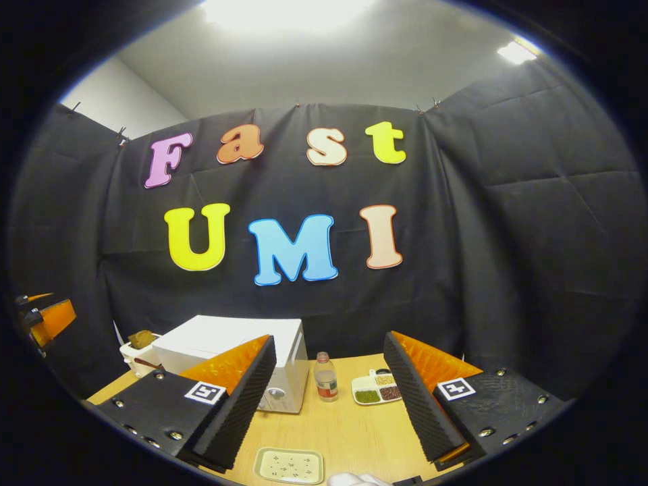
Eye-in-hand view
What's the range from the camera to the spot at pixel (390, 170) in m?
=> 0.892 m
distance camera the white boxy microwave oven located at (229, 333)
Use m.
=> 0.526 m
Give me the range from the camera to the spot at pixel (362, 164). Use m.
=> 0.882 m
